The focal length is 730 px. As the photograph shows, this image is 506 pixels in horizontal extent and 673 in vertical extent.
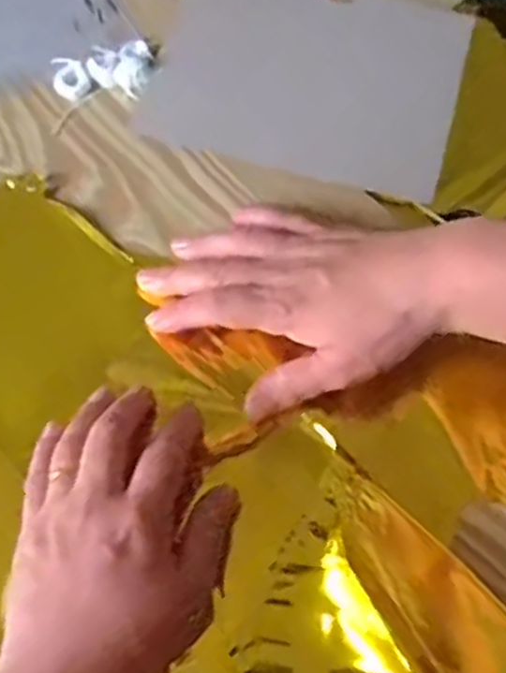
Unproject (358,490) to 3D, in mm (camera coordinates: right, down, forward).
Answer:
(54, 79, 358)

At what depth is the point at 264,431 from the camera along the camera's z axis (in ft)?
1.230

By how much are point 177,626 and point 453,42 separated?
0.421m

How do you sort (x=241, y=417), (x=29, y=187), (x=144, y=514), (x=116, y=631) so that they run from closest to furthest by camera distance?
(x=116, y=631)
(x=144, y=514)
(x=241, y=417)
(x=29, y=187)

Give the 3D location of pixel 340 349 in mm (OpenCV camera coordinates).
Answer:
(45, 8, 364)

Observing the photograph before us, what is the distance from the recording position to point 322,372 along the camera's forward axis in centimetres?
36.8

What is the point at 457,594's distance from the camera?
33.2 cm

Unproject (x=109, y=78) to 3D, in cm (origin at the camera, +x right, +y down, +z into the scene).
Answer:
(-9.2, -16.5, 49.2)

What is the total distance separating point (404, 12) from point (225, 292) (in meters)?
0.266

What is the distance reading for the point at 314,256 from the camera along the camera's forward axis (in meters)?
0.378

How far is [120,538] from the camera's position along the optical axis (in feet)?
1.000

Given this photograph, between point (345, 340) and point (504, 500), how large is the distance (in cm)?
11.6

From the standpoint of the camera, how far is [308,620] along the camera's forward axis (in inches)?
13.11

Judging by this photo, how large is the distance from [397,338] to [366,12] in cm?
27.8

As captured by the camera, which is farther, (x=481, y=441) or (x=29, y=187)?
(x=29, y=187)

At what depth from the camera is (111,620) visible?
0.283 metres

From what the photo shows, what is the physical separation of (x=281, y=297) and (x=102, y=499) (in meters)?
0.134

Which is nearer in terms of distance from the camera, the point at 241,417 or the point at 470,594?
the point at 470,594

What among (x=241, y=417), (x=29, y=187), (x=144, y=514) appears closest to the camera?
(x=144, y=514)

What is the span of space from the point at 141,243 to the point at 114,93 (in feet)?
0.400

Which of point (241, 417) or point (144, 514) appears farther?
point (241, 417)

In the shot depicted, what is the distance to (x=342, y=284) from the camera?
0.364 metres

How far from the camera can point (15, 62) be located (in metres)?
0.509
